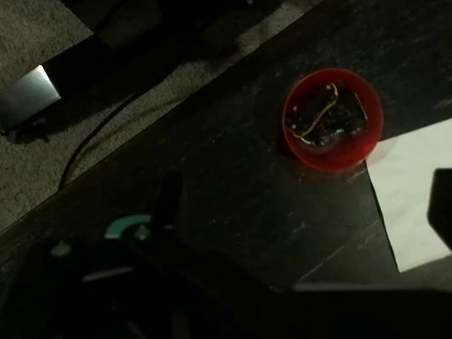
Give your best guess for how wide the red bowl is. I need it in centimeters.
12.1 cm.
